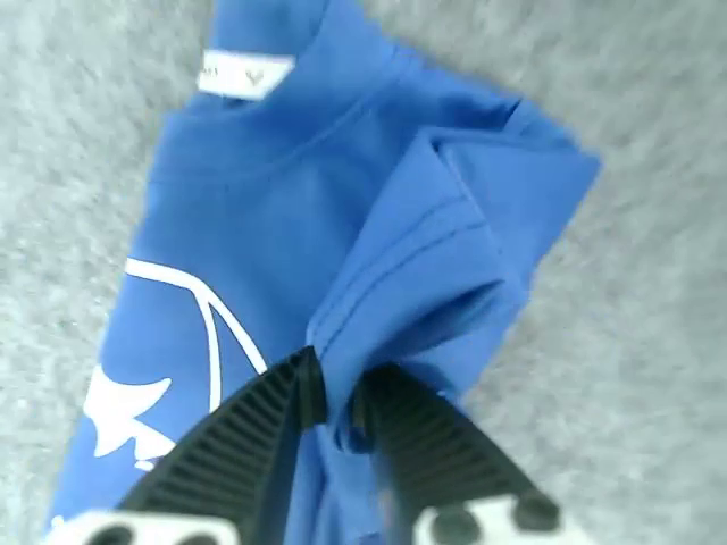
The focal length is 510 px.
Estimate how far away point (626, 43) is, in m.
0.155
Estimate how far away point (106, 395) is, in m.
0.169
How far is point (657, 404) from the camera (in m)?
0.163
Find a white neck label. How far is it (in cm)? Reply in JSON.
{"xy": [245, 75], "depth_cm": 14.6}
